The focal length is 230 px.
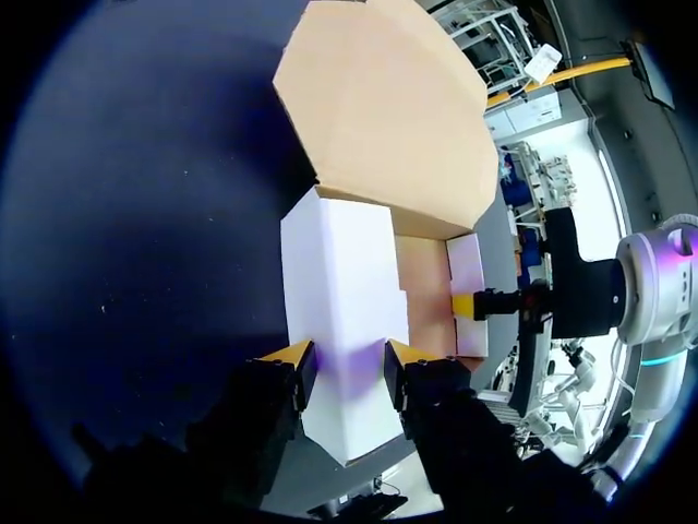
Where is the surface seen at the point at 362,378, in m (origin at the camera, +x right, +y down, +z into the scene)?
(0.006, 0.058, 0.097)

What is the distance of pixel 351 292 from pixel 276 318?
4.8cm

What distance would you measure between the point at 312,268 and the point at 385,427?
3.79 inches

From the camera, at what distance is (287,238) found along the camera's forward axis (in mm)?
123

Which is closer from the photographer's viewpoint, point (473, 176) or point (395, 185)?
point (395, 185)

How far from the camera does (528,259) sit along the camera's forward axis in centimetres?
312.5

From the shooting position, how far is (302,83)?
78 millimetres

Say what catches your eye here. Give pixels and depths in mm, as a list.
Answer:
- lid (382,108): 108 mm

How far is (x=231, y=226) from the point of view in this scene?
110 mm

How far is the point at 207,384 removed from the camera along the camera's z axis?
0.087 metres

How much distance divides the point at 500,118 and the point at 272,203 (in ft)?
14.015

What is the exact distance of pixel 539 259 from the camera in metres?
3.003

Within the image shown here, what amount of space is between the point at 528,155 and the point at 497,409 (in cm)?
414.5

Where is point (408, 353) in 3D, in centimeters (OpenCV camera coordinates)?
(2.5, 4.2, 9.2)

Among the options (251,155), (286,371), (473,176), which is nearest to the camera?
(286,371)

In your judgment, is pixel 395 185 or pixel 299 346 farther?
pixel 395 185

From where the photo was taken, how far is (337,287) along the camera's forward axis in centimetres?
9.8

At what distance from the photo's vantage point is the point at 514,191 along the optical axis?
3.267 metres
